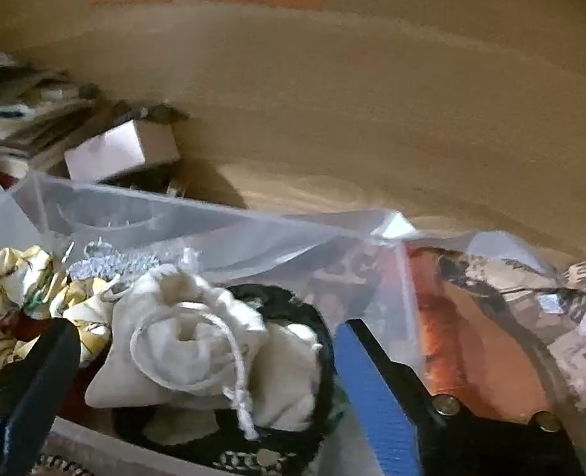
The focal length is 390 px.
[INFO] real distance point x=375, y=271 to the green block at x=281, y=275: Not in view
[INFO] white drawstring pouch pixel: x=197, y=352
